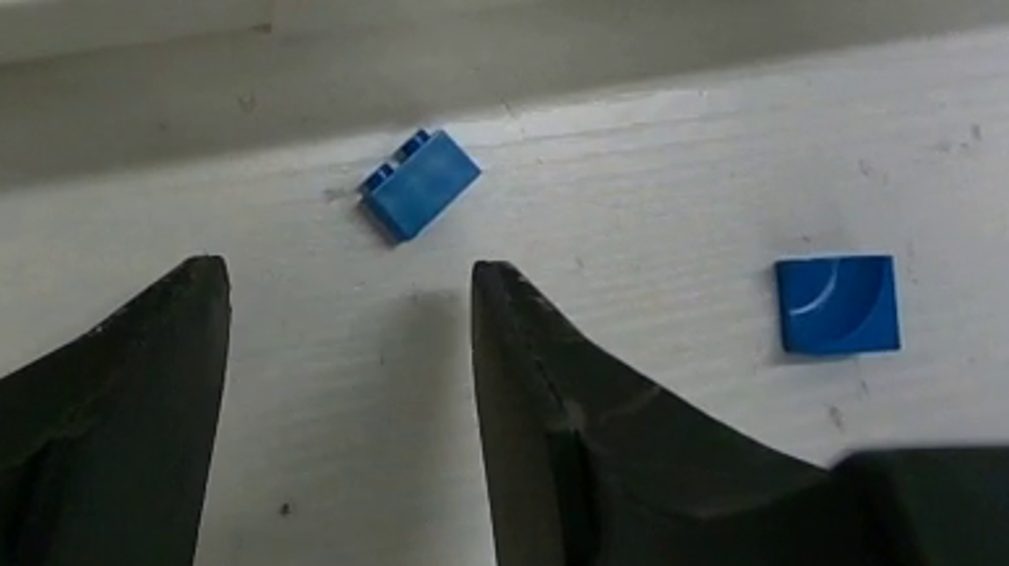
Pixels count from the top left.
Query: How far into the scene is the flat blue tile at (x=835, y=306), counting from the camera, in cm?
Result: 16.8 cm from the camera.
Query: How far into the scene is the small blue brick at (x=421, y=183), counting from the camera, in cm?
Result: 15.8 cm from the camera.
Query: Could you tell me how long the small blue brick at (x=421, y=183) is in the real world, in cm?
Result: 1.8 cm.
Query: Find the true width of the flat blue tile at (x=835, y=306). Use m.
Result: roughly 0.019 m
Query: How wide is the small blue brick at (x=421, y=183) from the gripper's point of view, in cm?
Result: The small blue brick at (x=421, y=183): about 1.2 cm.
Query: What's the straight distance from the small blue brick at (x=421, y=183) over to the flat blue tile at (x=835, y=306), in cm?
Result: Somewhere around 7.3 cm.
